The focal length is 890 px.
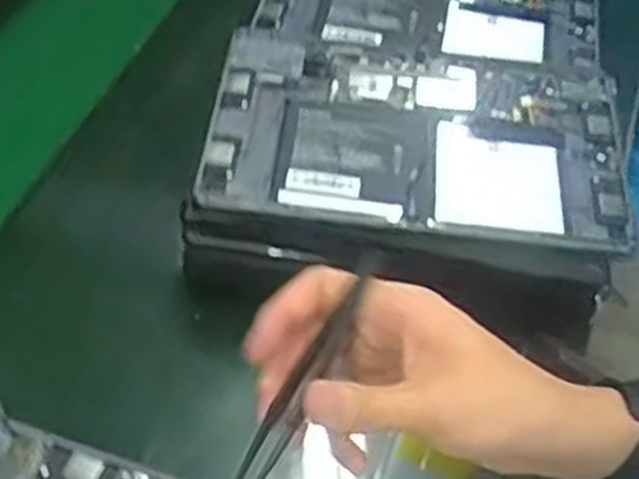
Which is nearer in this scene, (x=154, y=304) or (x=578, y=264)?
(x=578, y=264)

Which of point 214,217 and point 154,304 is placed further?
point 154,304

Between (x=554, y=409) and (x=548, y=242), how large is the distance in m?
0.152

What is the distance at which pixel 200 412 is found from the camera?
1.706 ft

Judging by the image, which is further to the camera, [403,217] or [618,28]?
[618,28]

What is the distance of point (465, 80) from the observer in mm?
601

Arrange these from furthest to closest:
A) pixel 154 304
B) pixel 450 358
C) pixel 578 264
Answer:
pixel 154 304
pixel 578 264
pixel 450 358

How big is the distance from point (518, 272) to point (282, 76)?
208 millimetres

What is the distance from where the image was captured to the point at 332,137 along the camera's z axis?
0.559 meters

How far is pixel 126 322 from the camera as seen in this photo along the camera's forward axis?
0.561 meters

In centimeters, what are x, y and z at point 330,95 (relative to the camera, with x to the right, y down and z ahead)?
(0.7, -9.3, 58.4)

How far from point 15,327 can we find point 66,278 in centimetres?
4.5

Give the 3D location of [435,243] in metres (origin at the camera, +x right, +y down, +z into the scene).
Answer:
(0.065, 0.003, 0.502)

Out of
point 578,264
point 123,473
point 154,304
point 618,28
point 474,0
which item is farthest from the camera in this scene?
point 618,28

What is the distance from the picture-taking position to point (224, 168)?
53.1cm

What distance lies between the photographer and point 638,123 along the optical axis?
1066mm

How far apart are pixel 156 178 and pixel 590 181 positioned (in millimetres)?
277

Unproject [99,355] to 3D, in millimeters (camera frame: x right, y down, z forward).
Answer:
(-139, 73, 551)

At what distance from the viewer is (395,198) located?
0.521 meters

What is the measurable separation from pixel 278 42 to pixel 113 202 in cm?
15.7

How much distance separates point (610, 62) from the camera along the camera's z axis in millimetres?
1003

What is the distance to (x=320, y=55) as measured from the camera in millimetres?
612

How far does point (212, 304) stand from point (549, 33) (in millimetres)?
357
